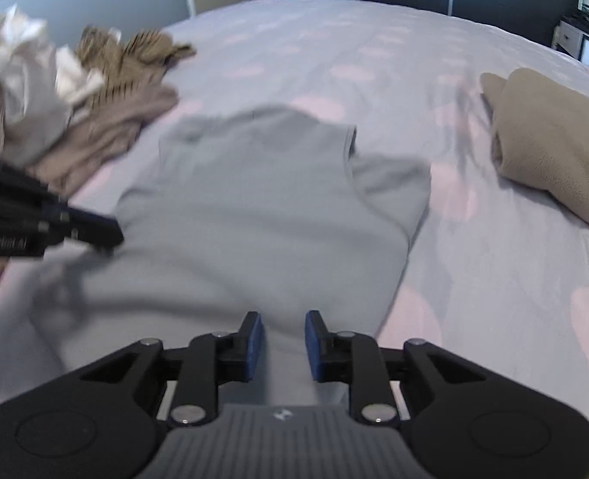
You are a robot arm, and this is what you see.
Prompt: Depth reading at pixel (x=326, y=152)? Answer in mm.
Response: 258 mm

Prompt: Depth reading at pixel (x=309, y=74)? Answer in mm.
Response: 439 mm

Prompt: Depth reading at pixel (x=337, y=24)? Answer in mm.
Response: 716 mm

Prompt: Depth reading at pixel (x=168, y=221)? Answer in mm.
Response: 209 mm

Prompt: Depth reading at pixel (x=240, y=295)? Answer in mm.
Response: 170 mm

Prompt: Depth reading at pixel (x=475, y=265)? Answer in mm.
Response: 202 mm

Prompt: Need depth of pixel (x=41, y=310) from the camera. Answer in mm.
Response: 185 mm

